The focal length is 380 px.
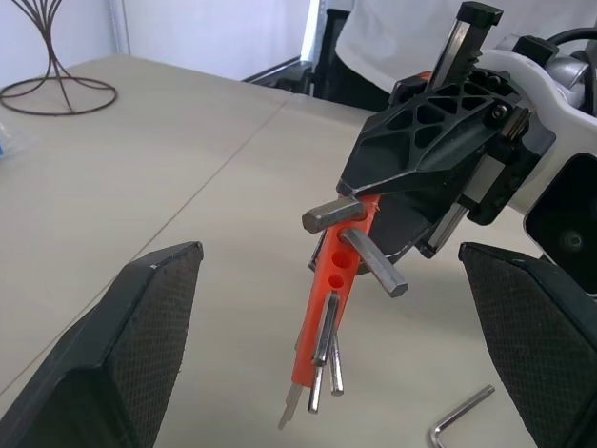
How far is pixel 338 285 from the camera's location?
3.86 inches

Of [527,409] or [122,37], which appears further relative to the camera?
[122,37]

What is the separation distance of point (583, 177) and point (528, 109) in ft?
0.121

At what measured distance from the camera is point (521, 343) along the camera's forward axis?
76 millimetres

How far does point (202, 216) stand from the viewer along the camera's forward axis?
1.258 ft

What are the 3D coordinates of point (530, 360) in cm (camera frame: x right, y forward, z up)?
(4.5, 7.3, -2.7)

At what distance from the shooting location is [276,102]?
0.689m

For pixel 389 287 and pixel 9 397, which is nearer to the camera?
pixel 389 287

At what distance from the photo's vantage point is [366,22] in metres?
0.667

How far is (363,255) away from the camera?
0.296ft

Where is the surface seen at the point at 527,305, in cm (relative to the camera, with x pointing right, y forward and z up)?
(4.5, 7.4, -1.6)

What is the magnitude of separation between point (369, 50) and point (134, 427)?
2.372ft

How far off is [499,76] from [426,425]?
0.205 m

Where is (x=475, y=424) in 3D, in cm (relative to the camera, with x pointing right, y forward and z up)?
(11.3, 23.7, -12.8)

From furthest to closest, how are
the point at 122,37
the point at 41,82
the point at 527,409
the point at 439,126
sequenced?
the point at 122,37, the point at 41,82, the point at 439,126, the point at 527,409

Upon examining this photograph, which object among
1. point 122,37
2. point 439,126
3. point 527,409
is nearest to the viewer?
point 527,409

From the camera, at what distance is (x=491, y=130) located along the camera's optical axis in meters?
0.122

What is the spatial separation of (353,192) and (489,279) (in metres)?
0.038

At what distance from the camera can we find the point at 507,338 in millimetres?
81

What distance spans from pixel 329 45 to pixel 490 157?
710 millimetres

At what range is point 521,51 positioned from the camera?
0.520 ft

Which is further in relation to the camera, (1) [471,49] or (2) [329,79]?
(2) [329,79]

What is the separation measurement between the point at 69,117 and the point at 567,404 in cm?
62.2
